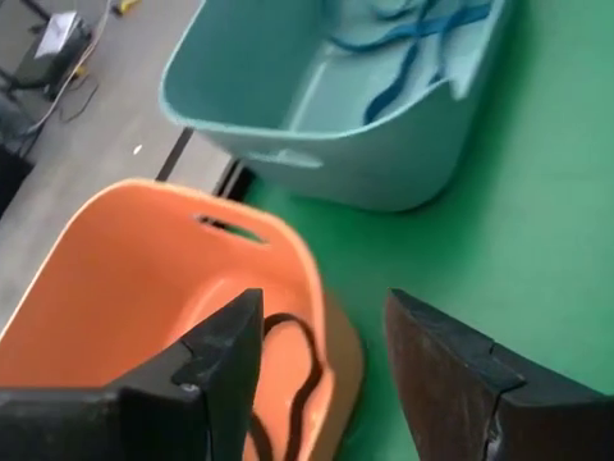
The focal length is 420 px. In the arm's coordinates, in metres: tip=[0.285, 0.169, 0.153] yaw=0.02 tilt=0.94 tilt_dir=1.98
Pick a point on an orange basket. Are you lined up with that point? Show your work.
Orange basket: at (145, 268)
Spot straight below the gripper: (438, 386)
Offset right in the image ≈ -0.176 m
Offset up in the image ≈ 0.084 m
Image right, in the arm's axes = (cos(yaw), sin(yaw)) = (cos(0.02), sin(0.02)) = (1.000, 0.020)
Image up, in the arm's axes = (-sin(yaw), cos(yaw)) = (-0.020, 1.000)
Move = offset right × image right + offset up × image up = -0.176 × (1.000, 0.020) + 0.084 × (-0.020, 1.000) = (-0.178, 0.080) m
New position = tip + move = (0.285, 0.169) + (-0.178, 0.080) = (0.107, 0.249) m
Length of the move = √((-0.178)² + 0.080²) = 0.195 m
Lined up (within 0.02 m)? 0.195 ≥ 0.02, so no
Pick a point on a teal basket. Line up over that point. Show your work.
Teal basket: at (269, 87)
Spot straight below the gripper: (438, 386)
Offset right in the image ≈ -0.089 m
Offset up in the image ≈ 0.237 m
Image right, in the arm's axes = (cos(yaw), sin(yaw)) = (cos(0.02), sin(0.02)) = (1.000, 0.020)
Image up, in the arm's axes = (-sin(yaw), cos(yaw)) = (-0.020, 1.000)
Move = offset right × image right + offset up × image up = -0.089 × (1.000, 0.020) + 0.237 × (-0.020, 1.000) = (-0.094, 0.235) m
New position = tip + move = (0.285, 0.169) + (-0.094, 0.235) = (0.191, 0.404) m
Length of the move = √((-0.094)² + 0.235²) = 0.253 m
Lined up already (within 0.02 m)? 0.253 ≥ 0.02, so no
